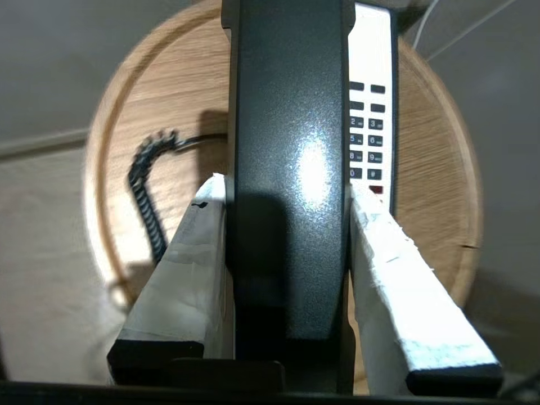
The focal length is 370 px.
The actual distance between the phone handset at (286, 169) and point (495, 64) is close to 92.4 cm.
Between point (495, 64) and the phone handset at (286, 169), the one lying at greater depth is point (495, 64).
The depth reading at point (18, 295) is 77.5 cm.
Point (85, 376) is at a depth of 79.6 cm.
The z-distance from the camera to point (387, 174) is 34.5 cm.
